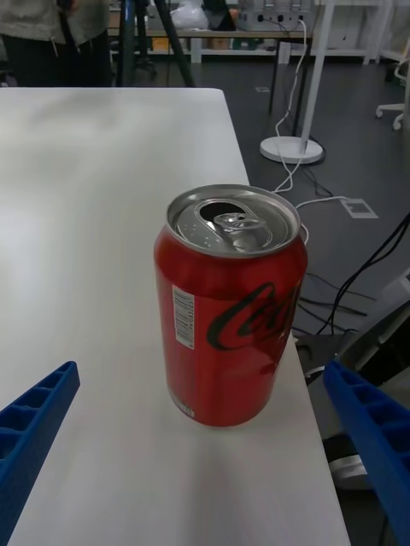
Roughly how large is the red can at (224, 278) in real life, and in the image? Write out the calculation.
Actual size ≈ 12.7 cm
Endpoints: (189, 416), (249, 186)
Apparent size = √((249 − 189)² + (416 − 186)²) = 238 px
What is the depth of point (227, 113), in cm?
69.1
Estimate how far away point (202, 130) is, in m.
0.61
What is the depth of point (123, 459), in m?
0.18
